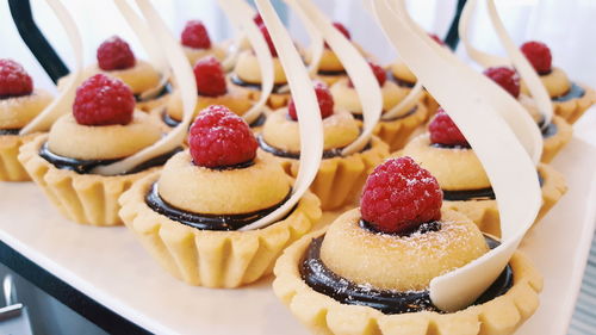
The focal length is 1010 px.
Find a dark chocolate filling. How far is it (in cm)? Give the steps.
Location: (382, 296)
Opposite edges: (303, 279), (503, 293)
Apparent size = sqrt((503 - 303)**2 + (293 - 279)**2) = 200 px
Actual size ~ 4.7 cm
Distance from the camera = focal length * actual size / apparent size = 1010 * 4.7 / 200 = 23.7 cm
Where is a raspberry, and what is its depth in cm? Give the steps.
Location: (401, 197)
Opposite edges: (360, 205), (440, 188)
Apparent size = sqrt((440 - 360)**2 + (205 - 188)**2) = 82 px
Actual size ~ 1.9 cm
Distance from the camera = focal length * actual size / apparent size = 1010 * 1.9 / 82 = 23.4 cm
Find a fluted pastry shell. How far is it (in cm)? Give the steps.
Location: (213, 244)
Opposite edges: (125, 223), (306, 233)
Apparent size = sqrt((306 - 125)**2 + (233 - 223)**2) = 181 px
Actual size ~ 4.9 cm
Distance from the camera = focal length * actual size / apparent size = 1010 * 4.9 / 181 = 27.3 cm
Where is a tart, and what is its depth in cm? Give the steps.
Location: (216, 208)
Opposite edges: (130, 229), (314, 196)
Apparent size = sqrt((314 - 130)**2 + (229 - 196)**2) = 187 px
Actual size ~ 5.1 cm
Distance from the camera = focal length * actual size / apparent size = 1010 * 5.1 / 187 = 27.5 cm
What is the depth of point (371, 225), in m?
0.250
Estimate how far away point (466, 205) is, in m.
0.287
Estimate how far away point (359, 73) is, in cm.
31.8
